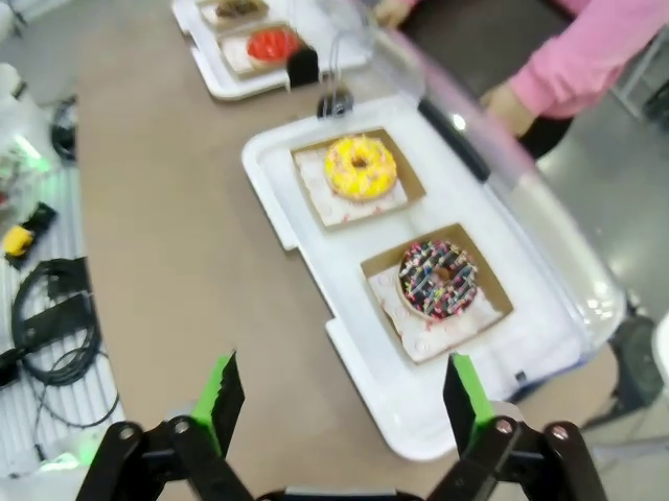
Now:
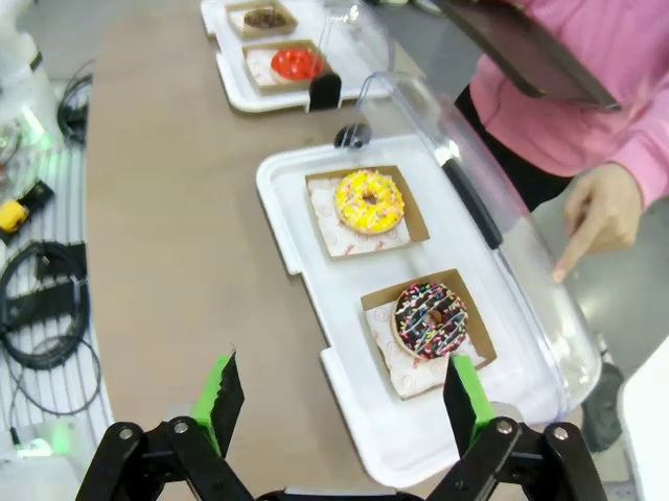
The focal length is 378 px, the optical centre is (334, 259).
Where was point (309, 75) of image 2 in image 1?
[285, 54]
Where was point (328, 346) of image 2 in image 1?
[333, 317]
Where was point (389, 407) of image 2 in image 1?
[404, 374]
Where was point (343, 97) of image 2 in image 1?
[322, 70]
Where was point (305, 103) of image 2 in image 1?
[285, 82]
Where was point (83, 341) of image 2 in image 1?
[100, 352]
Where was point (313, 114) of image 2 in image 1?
[295, 91]
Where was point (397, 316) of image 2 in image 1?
[401, 278]
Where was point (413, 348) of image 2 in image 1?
[422, 308]
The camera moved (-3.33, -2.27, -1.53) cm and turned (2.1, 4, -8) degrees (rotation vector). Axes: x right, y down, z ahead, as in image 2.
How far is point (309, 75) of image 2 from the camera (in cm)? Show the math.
Same point in image 1: (285, 54)
Lens distortion: too large to triangulate
Estimated depth ≈ 60.9 cm
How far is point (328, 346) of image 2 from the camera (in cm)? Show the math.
Same point in image 1: (333, 317)
Lens distortion: small
With the camera's turn undone = (333, 317) rotated by (-2.1, -4, 8) degrees = (297, 329)
Parallax in x = 297 - 328 = -31 px
Pixels from centre = 297 - 334 = -37 px
Depth = (focal length × move right - pixels from centre × move ahead) / parallax = (378 × (-3.33) - (-37) × (-1.53)) / (-31) = (-1258.74 - 56.61) / (-31) = -1315.35 / (-31) = 42.4 cm
